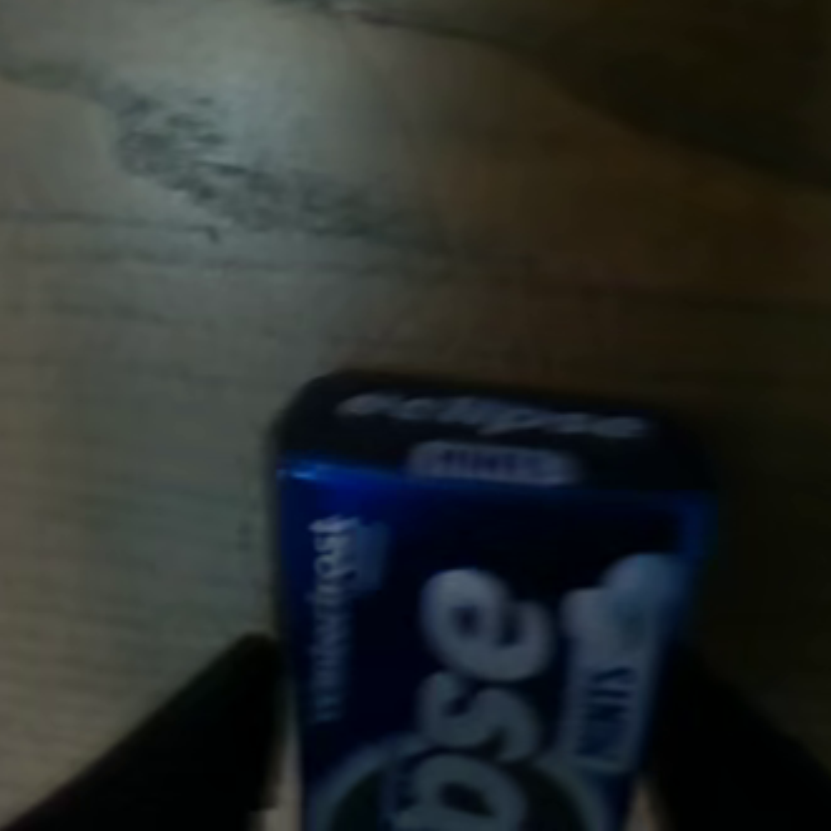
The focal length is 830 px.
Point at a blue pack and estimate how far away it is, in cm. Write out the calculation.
Pixel: (495, 508)
Opposite edges: (282, 602), (689, 602)
Size in the image = 689 − 282 = 407 px
Physical size ≈ 3.6 cm
Distance from the camera = focal length × physical size / size in the image = 830 × 3.6 / 407 = 7.3 cm
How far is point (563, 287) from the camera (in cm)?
8.5
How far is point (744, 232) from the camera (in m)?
0.082
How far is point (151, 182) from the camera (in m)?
0.084
